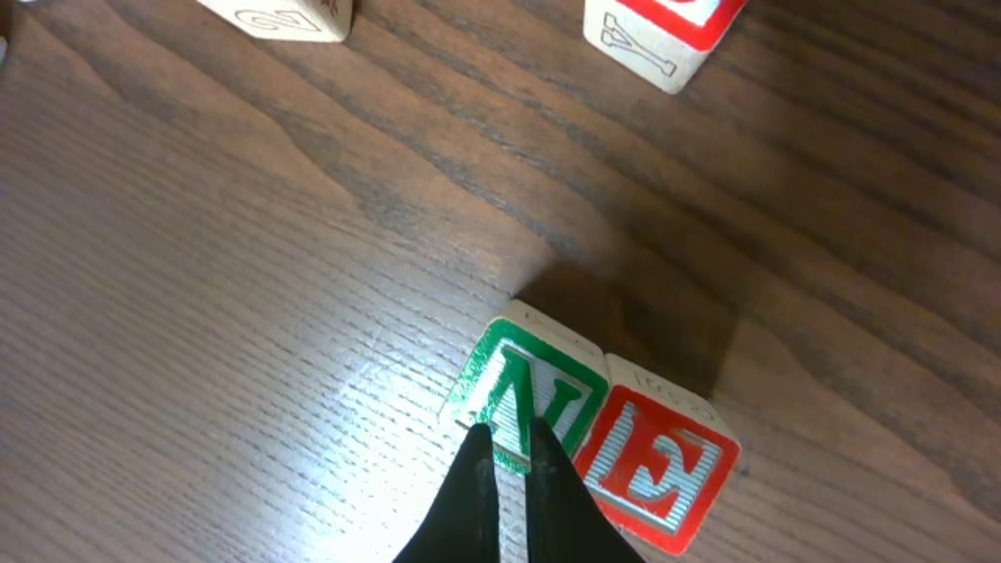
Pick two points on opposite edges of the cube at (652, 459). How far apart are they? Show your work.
Real size ≈ 2.9 cm
Edges: (591, 428), (718, 492)
Apparent size = sqrt((718 - 591)^2 + (492 - 428)^2) = 142 px
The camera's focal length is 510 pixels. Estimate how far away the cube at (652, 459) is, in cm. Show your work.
Distance = focal length * real size / apparent size = 510 * 2.9 / 142 = 10.4 cm
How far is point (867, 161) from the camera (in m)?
0.125
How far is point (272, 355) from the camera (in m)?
0.152
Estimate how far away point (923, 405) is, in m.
0.127
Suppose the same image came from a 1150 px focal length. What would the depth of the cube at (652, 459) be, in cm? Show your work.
Distance = focal length * real size / apparent size = 1150 * 2.9 / 142 = 23.5 cm
